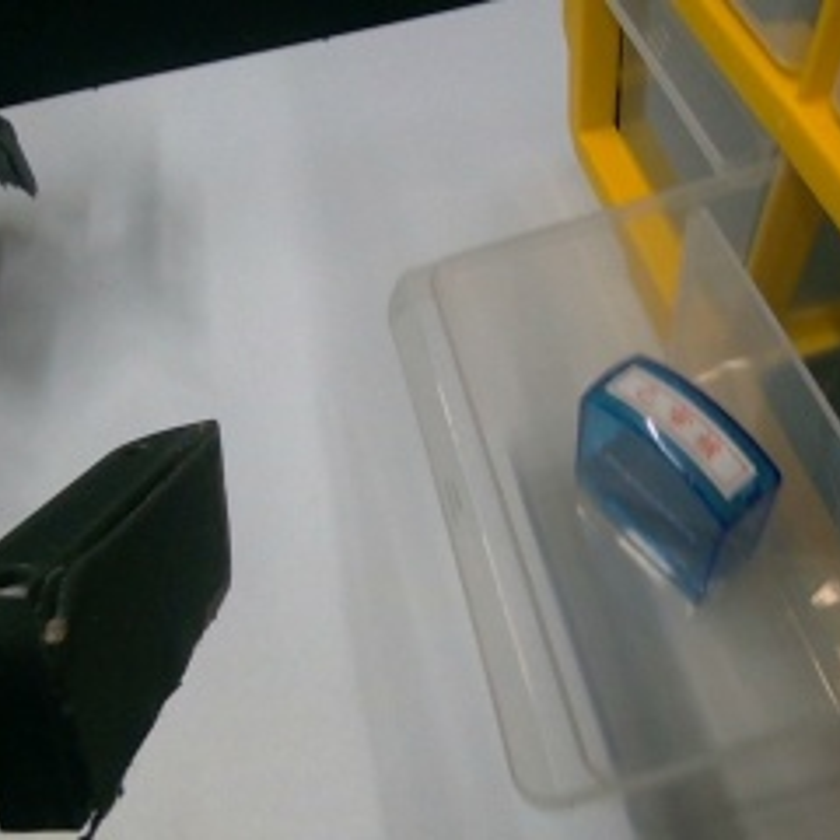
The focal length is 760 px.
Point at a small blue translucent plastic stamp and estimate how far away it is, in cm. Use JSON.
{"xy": [680, 477], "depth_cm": 16.7}
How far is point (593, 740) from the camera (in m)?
0.215
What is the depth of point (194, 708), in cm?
23.1
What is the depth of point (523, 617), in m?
0.131
